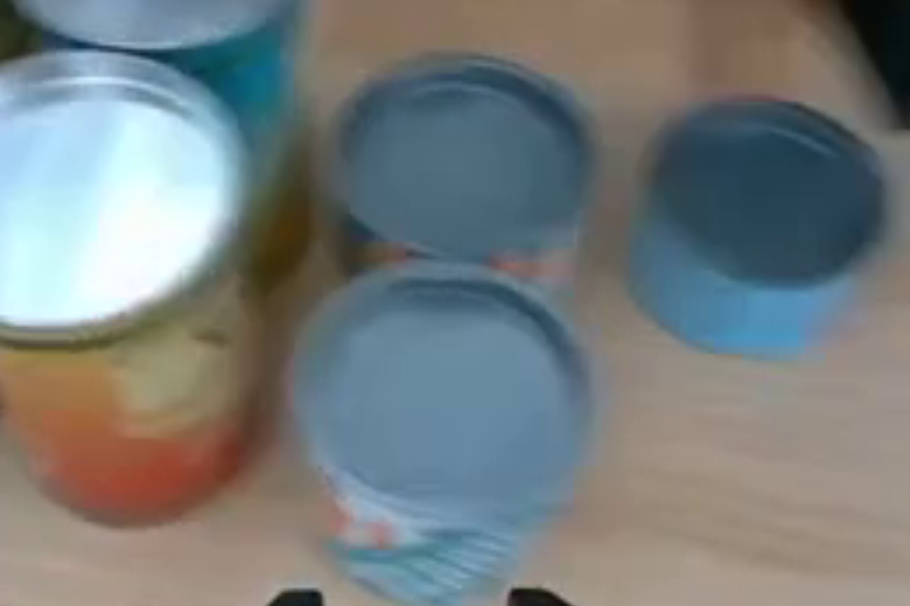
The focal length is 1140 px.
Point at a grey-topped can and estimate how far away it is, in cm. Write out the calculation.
Position in the image: (446, 387)
Endpoints: (409, 265), (494, 587)
Apparent span = sqrt((494 - 409)^2 + (587 - 265)^2) = 333 px
Real span ≈ 7.9 cm
Depth = focal length * real span / apparent span = 1140 * 7.9 / 333 = 27.0 cm
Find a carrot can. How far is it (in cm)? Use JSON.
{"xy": [71, 197], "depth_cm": 22.3}
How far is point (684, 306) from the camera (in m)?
0.305
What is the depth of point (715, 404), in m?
0.307
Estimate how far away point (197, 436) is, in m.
0.262
